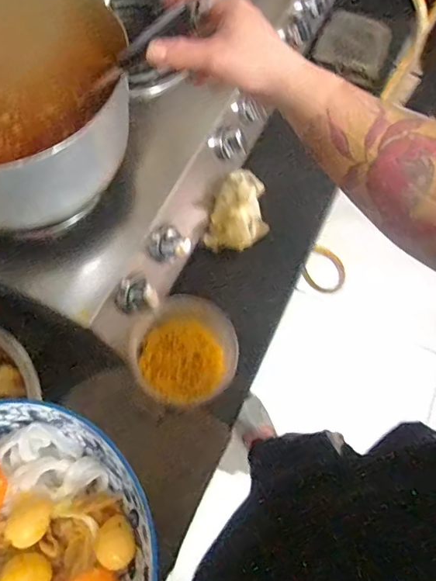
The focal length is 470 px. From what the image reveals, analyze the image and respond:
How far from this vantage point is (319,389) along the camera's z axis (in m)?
1.297

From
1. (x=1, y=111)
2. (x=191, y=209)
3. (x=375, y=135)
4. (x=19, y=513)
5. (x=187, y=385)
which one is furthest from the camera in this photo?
(x=191, y=209)

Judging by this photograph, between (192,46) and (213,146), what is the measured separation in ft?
0.937

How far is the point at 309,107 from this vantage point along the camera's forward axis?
0.379 meters

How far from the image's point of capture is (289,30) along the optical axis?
2.487ft

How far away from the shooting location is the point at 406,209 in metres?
0.378

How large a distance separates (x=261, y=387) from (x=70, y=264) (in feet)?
2.724

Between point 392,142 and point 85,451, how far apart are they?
1.050 feet

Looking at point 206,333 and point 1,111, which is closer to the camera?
point 1,111

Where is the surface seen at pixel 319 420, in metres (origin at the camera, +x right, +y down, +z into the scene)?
(0.258, 0.340, 1.308)

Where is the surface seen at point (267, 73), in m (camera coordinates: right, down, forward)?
(0.038, -0.177, 0.374)

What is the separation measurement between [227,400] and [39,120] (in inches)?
16.37

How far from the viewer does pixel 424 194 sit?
366mm

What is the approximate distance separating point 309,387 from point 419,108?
4.226ft

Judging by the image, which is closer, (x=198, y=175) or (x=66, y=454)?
(x=66, y=454)

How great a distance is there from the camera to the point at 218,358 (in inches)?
25.14

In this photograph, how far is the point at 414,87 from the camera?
1.808 m

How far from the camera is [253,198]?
706 mm

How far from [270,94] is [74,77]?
24.1cm

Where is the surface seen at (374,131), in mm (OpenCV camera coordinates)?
(118, -124, 370)

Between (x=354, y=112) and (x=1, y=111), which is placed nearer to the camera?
(x=354, y=112)

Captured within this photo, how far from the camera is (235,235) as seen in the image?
27.20 inches

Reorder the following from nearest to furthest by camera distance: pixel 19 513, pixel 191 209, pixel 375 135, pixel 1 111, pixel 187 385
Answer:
pixel 19 513
pixel 375 135
pixel 1 111
pixel 187 385
pixel 191 209
